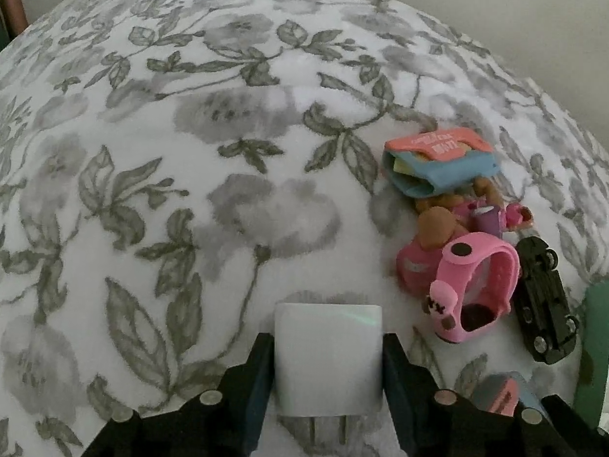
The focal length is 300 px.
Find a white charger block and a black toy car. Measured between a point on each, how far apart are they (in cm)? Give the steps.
White charger block: pixel (326, 347), depth: about 10.6 cm
Black toy car: pixel (549, 327), depth: about 13.2 cm
Gap in the image plane: about 12.6 cm
Depth gap = 13.2 - 10.6 = 2.6 cm
Total distance = sqrt(gap in the image plane^2 + depth gap^2) = sqrt(12.6^2 + 2.6^2) = 12.9 cm
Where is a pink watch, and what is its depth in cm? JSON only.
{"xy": [476, 252], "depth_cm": 10.6}
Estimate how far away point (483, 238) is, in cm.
11.1
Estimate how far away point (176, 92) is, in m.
0.164
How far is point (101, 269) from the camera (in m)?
0.124
